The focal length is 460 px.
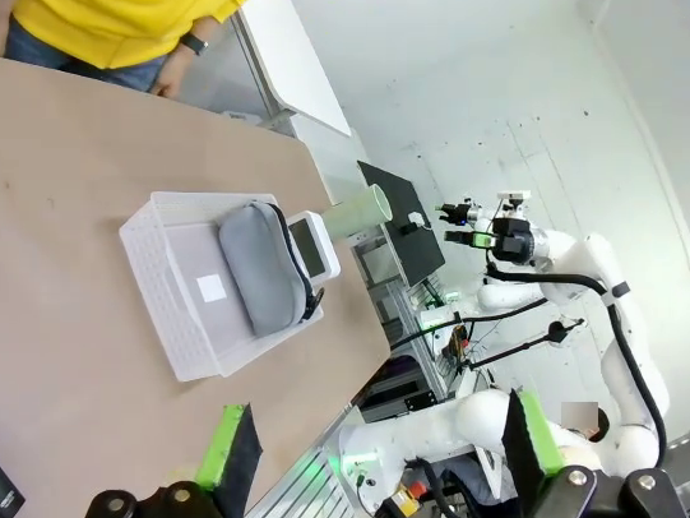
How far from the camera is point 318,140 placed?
1.397m

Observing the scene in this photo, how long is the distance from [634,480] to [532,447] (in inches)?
1.14

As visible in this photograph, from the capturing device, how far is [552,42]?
2734 millimetres

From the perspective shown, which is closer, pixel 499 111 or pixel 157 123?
pixel 157 123

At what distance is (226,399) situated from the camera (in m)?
0.554

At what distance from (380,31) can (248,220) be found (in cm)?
225.1

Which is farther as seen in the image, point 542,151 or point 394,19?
point 542,151

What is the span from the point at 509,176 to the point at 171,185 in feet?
8.716

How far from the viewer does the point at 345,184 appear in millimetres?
1475

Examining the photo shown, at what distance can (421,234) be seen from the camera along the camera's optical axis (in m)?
2.279

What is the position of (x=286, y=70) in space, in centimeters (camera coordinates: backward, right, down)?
(-131.3, -17.7, -56.7)

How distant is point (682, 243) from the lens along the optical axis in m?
2.432

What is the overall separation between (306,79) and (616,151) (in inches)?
87.49

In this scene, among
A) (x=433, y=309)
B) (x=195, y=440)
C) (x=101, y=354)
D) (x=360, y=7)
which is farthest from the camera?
(x=360, y=7)

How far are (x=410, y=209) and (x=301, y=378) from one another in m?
1.668

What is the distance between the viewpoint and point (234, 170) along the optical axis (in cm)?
79.7

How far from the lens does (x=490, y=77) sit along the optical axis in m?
2.900

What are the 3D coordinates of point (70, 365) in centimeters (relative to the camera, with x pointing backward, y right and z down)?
(-37.6, -25.9, 9.9)

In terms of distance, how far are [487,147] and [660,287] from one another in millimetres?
1478

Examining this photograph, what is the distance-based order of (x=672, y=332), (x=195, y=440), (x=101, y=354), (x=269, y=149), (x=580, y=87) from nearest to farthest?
(x=101, y=354) < (x=195, y=440) < (x=269, y=149) < (x=672, y=332) < (x=580, y=87)

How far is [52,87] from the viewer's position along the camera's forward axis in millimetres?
463

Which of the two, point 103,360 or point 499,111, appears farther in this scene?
point 499,111

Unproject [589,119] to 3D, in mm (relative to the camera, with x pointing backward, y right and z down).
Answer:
(-2674, 1613, -929)
